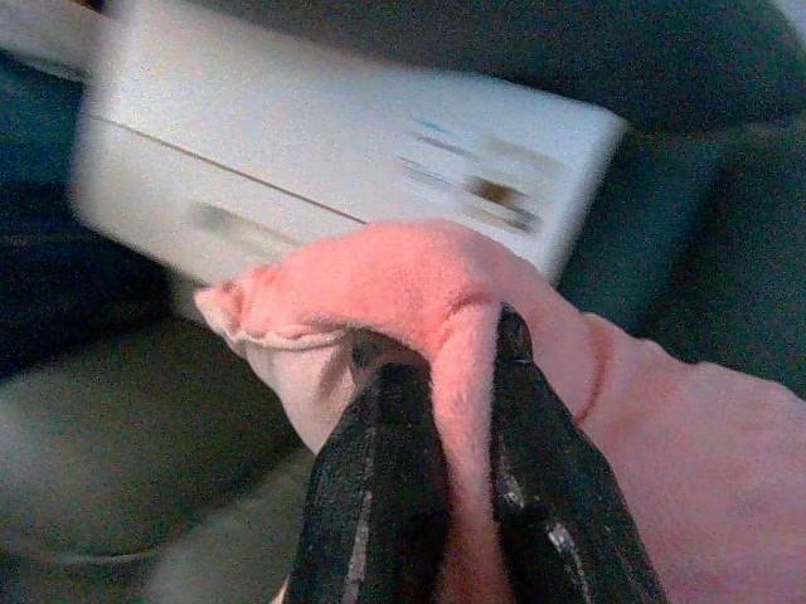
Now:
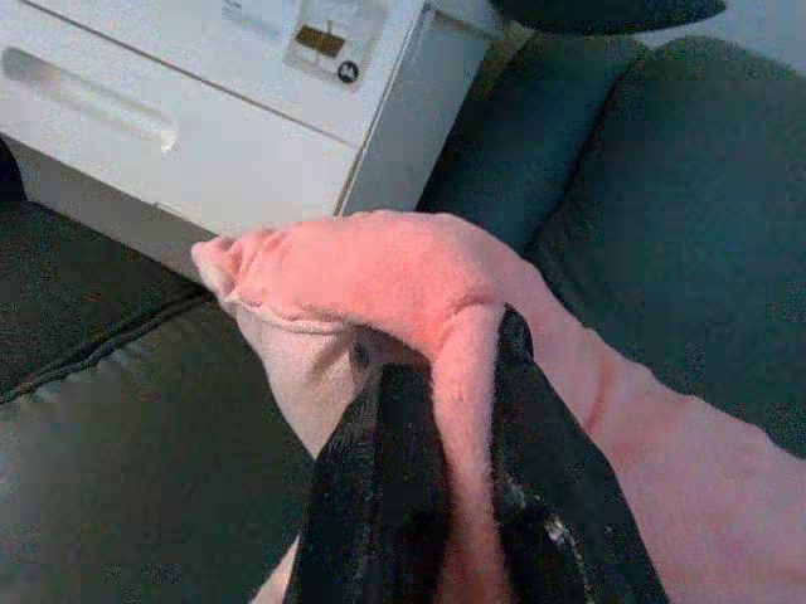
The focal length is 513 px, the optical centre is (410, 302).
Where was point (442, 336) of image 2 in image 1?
moved
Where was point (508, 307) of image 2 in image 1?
on the gripper
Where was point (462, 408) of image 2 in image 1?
moved
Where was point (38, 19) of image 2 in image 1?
[231, 179]
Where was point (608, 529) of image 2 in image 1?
on the gripper
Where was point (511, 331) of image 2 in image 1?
on the gripper
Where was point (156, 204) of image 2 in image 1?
hidden
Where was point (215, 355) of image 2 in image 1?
hidden
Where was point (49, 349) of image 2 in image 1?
[218, 472]
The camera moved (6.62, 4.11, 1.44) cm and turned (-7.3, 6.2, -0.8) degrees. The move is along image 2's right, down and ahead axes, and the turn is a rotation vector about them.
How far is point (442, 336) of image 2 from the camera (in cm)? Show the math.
Same point in image 1: it moved, so can't triangulate
Estimated depth ≈ 7.3 cm
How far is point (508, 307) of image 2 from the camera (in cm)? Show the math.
Same point in image 1: it moves with the camera, so can't triangulate
Estimated depth ≈ 7.8 cm
